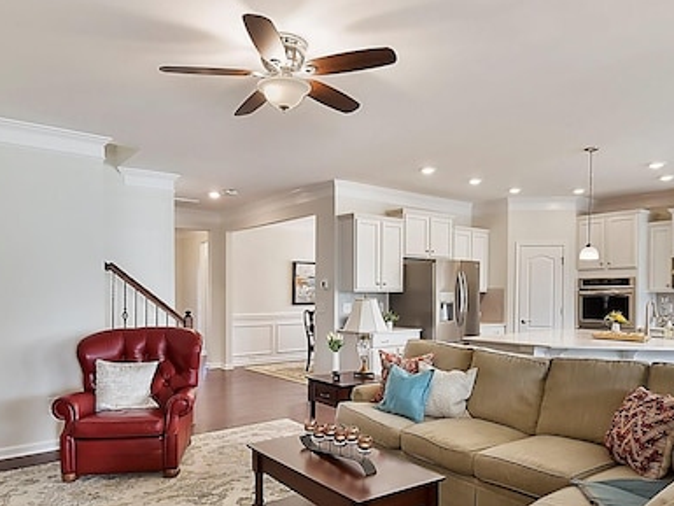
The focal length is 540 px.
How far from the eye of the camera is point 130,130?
459 centimetres

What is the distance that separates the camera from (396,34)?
115 inches

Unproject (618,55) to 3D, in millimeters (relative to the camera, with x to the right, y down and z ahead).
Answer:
(1587, -1101, 3133)

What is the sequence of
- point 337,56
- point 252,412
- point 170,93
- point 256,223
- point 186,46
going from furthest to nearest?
point 256,223 → point 252,412 → point 170,93 → point 186,46 → point 337,56

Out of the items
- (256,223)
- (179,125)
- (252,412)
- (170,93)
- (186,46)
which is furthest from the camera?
(256,223)

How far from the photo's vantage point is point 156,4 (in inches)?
104

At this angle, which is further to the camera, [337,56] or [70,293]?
[70,293]

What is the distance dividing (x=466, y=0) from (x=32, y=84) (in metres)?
2.75

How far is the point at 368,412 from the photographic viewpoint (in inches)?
144

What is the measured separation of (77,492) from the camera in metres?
3.44

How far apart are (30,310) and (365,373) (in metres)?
2.86

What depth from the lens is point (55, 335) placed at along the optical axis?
452 centimetres

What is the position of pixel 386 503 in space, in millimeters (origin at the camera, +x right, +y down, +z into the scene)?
(217, 1109, 2301)

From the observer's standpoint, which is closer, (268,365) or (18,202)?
(18,202)

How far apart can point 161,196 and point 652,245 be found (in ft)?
20.1

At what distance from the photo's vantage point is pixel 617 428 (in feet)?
8.68

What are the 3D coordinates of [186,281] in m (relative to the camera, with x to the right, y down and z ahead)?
(-2.96, 0.58, 10.65)

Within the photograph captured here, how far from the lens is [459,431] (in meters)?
3.16

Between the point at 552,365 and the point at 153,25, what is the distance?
9.69 feet

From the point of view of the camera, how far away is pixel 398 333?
647 cm

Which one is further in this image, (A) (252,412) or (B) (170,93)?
(A) (252,412)

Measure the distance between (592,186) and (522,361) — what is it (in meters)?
4.15

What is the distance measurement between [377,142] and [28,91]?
271 cm
